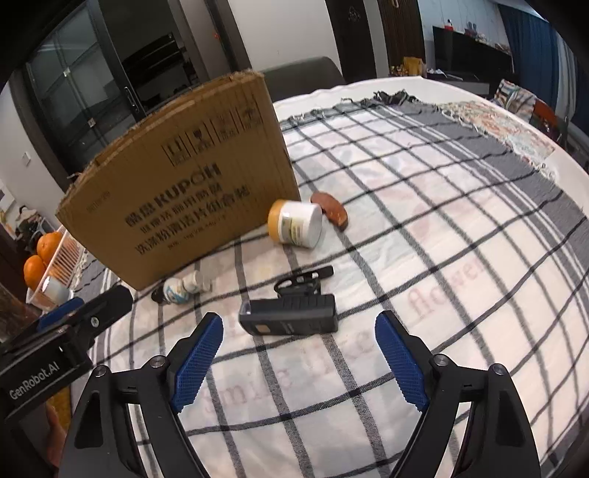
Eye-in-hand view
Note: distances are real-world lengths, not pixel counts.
Going straight from the spot at pixel (192,77) to the spot at pixel (451,256) covers 375.0 centimetres.
The tan lid at pixel (276,221) has a depth from the camera of 19.5 centimetres.
The Euclidean distance from the tan lid at pixel (276,221) to the spot at pixel (148,199) measures 11.7 centimetres.
For the spot at pixel (192,77) versus the spot at pixel (451,256), the deeper object is the spot at pixel (192,77).
The spot at pixel (391,324) sits 9.8 centimetres from the camera.
Judging by eye, the spot at pixel (349,158) is 28.9 centimetres from the camera.
The estimated depth of the spot at pixel (290,311) from the camera is 15.2 centimetres.
